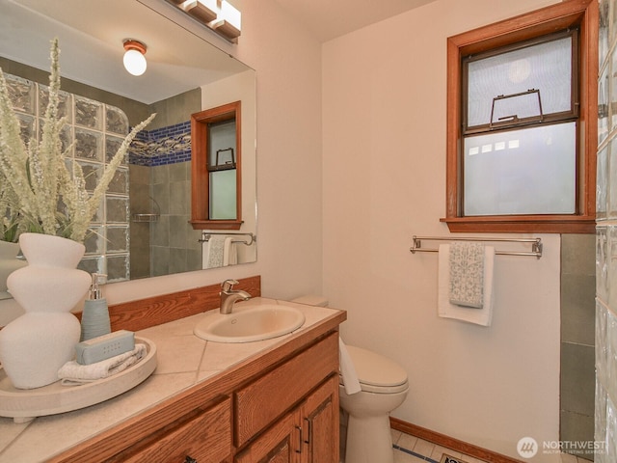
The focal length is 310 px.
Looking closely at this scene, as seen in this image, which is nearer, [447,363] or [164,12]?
[164,12]

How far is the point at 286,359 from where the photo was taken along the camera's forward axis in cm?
100

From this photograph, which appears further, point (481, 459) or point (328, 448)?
point (481, 459)

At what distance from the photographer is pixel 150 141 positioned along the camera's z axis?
1.19 meters

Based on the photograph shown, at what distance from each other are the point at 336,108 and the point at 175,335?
5.68 feet

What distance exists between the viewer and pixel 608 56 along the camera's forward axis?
557 millimetres

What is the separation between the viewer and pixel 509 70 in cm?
170

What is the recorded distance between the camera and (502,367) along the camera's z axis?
1.63m

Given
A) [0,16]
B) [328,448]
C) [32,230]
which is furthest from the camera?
[328,448]

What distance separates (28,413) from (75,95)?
2.96 ft

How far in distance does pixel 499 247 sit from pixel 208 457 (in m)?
1.59

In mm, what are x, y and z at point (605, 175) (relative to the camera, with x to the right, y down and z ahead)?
(554, -105, 582)

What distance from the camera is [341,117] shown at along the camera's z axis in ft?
6.95

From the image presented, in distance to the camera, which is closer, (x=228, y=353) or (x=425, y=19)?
(x=228, y=353)

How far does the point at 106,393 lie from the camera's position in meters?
0.62

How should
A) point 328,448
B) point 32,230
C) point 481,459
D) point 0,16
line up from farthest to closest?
point 481,459
point 328,448
point 0,16
point 32,230

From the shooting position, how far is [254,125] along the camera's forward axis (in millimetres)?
1645

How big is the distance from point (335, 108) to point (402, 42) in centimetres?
55

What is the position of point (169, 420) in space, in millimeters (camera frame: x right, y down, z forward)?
(-284, 384, 636)

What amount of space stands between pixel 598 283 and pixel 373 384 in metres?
1.07

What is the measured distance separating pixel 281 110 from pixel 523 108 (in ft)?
4.31

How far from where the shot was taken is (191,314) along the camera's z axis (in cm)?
129

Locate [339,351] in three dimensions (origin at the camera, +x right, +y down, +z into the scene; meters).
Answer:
(0.14, 0.52, 1.37)
